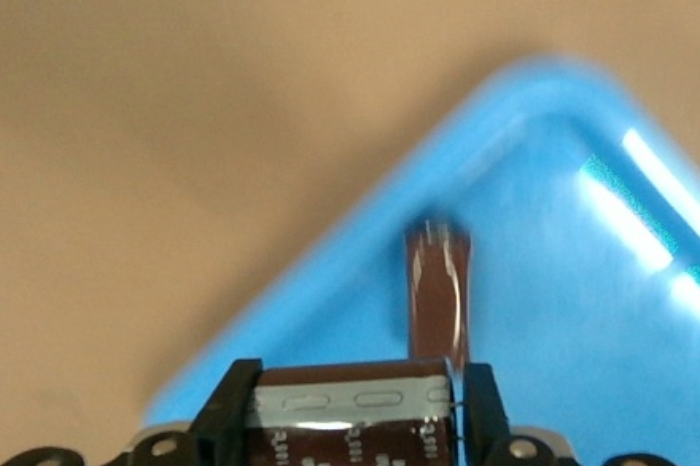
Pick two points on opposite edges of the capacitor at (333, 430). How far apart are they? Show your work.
Physical span: about 4.7 cm
Edges: (245, 435), (453, 425)
Span in the image = sqrt((453 - 245)^2 + (435 - 425)^2) = 208 px
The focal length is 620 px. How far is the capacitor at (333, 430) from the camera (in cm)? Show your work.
Distance = focal length * physical span / span in the image = 620 * 4.7 / 208 = 14.0 cm
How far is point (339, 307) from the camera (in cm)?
27.3
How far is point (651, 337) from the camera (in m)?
0.273
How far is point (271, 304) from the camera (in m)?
0.247
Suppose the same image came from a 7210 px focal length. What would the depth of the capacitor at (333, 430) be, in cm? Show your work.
Distance = focal length * physical span / span in the image = 7210 * 4.7 / 208 = 162.9 cm
